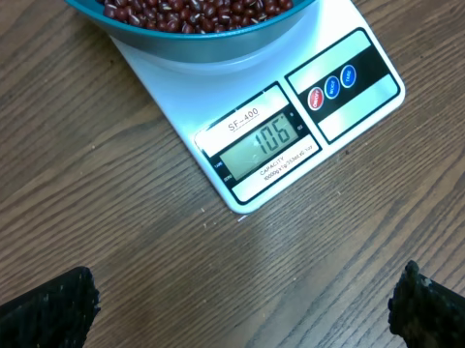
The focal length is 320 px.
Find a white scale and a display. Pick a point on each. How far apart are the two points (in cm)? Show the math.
White scale: pixel (265, 110), depth: about 20.9 cm
Display: pixel (265, 141), depth: about 20.9 cm
Offset across the image: about 2.1 cm
Depth offset = 20.9 - 20.9 = 0.0 cm
Straight-line distance = sqrt(offset across the image^2 + depth offset^2) = sqrt(2.1^2 + 0.0^2) = 2.1 cm
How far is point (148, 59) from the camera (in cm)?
20.0
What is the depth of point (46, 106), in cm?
21.7
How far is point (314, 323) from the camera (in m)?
0.219
